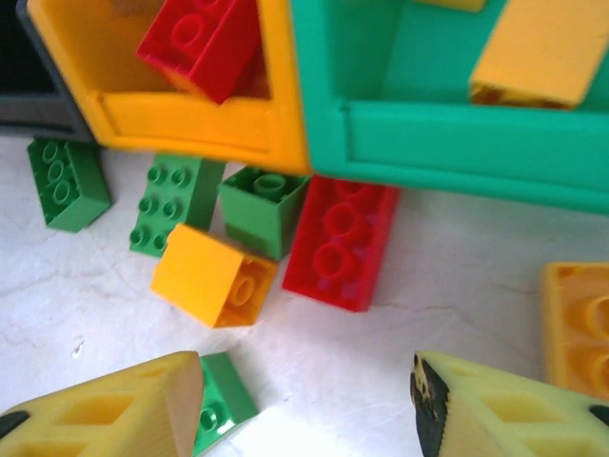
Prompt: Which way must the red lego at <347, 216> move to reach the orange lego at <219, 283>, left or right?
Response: Left

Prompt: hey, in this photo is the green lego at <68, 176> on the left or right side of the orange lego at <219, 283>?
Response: Left

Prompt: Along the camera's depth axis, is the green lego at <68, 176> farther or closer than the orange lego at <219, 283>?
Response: Farther

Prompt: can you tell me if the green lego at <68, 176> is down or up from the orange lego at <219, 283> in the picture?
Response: Up

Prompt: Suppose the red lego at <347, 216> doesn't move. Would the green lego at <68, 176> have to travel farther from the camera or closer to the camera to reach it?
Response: Closer

